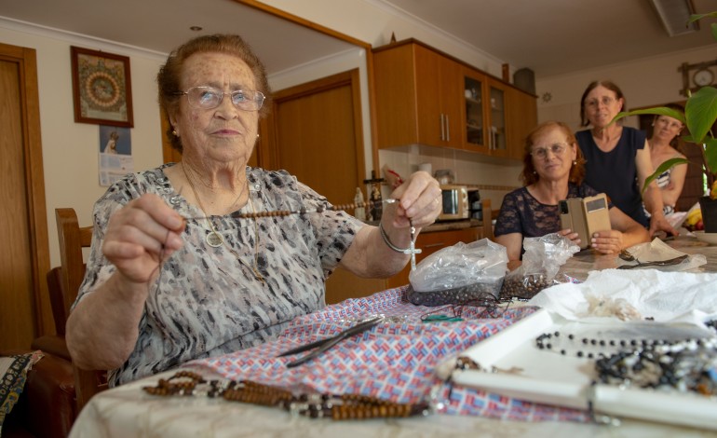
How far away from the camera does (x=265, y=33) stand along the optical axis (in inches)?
145

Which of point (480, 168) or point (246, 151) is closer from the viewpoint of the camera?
point (246, 151)

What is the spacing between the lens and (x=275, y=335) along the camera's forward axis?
108cm

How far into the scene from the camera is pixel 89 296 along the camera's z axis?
2.85 ft

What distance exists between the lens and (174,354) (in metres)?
1.00

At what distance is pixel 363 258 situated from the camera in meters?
1.32

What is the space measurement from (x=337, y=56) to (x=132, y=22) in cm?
154

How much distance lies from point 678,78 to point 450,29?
9.58 feet

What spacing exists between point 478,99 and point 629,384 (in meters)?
4.80

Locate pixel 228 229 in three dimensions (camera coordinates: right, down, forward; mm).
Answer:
(-288, 24, 1161)

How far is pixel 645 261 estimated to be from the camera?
145 cm

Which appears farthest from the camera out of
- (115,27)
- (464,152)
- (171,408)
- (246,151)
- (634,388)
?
(464,152)

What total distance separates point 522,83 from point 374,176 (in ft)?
9.62

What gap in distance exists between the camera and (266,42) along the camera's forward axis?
3.89 m

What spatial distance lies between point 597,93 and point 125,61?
318cm

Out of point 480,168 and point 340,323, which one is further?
point 480,168

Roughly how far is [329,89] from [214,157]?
332cm

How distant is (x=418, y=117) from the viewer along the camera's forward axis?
13.2 feet

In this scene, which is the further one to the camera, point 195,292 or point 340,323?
point 195,292

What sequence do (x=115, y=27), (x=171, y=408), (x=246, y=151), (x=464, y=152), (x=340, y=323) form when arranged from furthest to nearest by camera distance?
1. (x=464, y=152)
2. (x=115, y=27)
3. (x=246, y=151)
4. (x=340, y=323)
5. (x=171, y=408)

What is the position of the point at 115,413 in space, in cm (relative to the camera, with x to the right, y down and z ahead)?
(-27, 21, 58)

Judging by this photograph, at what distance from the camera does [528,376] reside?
53cm

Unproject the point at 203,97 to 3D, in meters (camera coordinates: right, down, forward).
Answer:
(-0.36, -0.28, 1.21)
